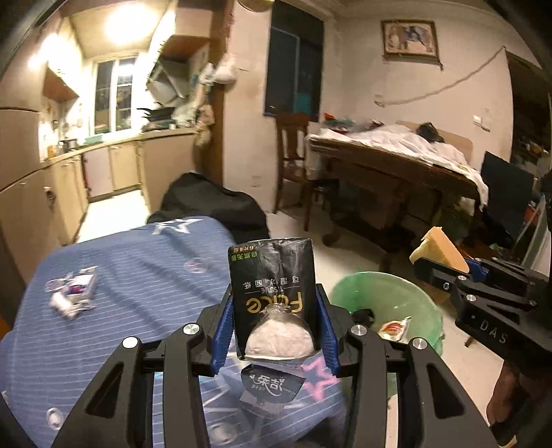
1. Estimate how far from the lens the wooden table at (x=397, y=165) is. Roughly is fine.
68cm or so.
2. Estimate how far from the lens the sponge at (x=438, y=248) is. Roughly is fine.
12cm or so.
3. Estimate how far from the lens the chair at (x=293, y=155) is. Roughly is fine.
180cm or so.
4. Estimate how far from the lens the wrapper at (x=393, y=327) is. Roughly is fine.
35cm or so.
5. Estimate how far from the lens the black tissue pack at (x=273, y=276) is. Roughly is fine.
10cm or so.
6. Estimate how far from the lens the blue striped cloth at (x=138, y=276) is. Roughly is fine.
33cm or so.
